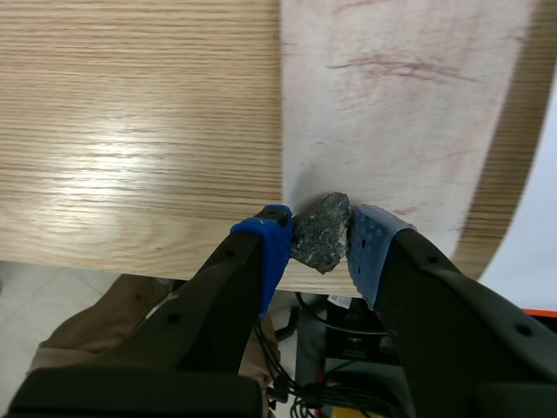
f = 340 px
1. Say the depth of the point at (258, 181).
134 millimeters
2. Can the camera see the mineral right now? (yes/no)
yes
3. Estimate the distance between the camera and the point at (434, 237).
125 millimeters
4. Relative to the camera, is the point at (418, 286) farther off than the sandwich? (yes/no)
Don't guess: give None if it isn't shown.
None
